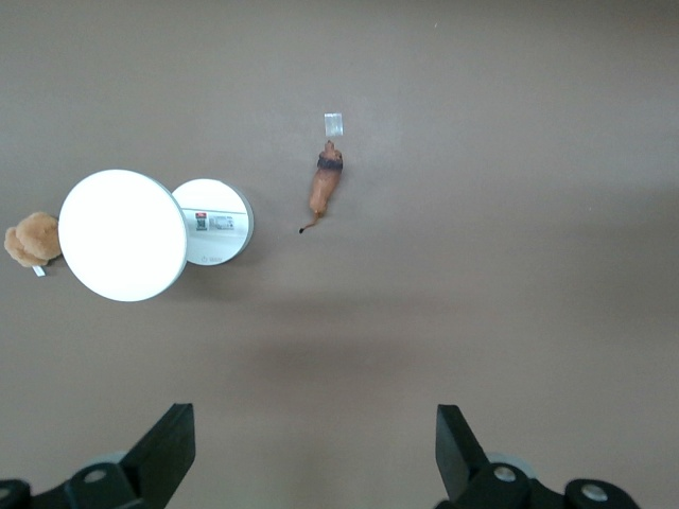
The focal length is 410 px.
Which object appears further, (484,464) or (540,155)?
(540,155)

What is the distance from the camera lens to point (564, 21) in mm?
564

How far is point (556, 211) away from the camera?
0.602m

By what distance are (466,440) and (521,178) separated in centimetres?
54.9

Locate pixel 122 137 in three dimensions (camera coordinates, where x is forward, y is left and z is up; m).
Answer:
(0.574, 0.310, 0.171)

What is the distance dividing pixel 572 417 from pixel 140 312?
2.260 ft

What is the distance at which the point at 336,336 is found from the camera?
0.621 m

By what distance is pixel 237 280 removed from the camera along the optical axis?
0.606 metres

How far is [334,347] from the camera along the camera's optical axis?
24.52 inches

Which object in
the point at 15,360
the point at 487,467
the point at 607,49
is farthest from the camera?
the point at 15,360

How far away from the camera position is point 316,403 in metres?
0.635

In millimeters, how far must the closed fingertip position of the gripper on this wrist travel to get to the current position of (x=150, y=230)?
263

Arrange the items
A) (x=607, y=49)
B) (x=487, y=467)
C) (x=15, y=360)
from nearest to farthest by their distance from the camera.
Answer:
(x=487, y=467), (x=607, y=49), (x=15, y=360)

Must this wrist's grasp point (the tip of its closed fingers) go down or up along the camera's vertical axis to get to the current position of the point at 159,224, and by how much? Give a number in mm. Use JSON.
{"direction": "up", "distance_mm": 92}

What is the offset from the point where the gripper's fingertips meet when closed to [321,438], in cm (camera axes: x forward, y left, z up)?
(47.9, 2.2, -22.0)

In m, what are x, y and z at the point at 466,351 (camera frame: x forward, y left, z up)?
(0.629, -0.189, -0.142)

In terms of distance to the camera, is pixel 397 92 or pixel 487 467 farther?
pixel 397 92

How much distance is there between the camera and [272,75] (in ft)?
1.858

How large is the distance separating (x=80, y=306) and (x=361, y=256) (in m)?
0.424

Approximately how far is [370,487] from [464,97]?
61.4 centimetres

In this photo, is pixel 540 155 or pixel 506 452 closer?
pixel 540 155

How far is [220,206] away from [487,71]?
416mm

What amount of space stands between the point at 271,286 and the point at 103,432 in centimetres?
35.2

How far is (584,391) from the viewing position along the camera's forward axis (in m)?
0.642

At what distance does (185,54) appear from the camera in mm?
560

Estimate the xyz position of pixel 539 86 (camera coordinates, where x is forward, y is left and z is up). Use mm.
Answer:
(576, -278, 244)

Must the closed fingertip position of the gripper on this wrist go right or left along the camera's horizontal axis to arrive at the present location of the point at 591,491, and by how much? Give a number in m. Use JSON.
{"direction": "right", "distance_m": 0.068}
